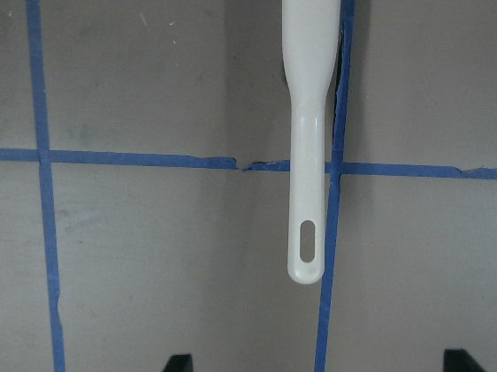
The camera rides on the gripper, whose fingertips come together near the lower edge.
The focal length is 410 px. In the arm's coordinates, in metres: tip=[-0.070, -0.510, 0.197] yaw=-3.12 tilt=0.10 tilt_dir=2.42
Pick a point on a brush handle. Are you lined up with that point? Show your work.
Brush handle: pixel (311, 21)
Spot straight below the gripper: (291, 271)
Offset right in the picture ≈ 0.018 m
Offset up in the picture ≈ 0.163 m
Picture right, in the arm's axes = (cos(yaw), sin(yaw)) = (cos(-3.12), sin(-3.12)) = (-1.000, -0.022)
Picture up, in the arm's axes = (-sin(yaw), cos(yaw)) = (0.022, -1.000)
Move = offset right × picture right + offset up × picture up = 0.018 × (-1.000, -0.022) + 0.163 × (0.022, -1.000) = (-0.014, -0.163) m
Goal = tip + move = (-0.070, -0.510) + (-0.014, -0.163) = (-0.084, -0.673) m
Distance to move = √((-0.014)² + (-0.163)²) = 0.164 m
Lined up (within 0.02 m)? 0.164 ≥ 0.02, so no
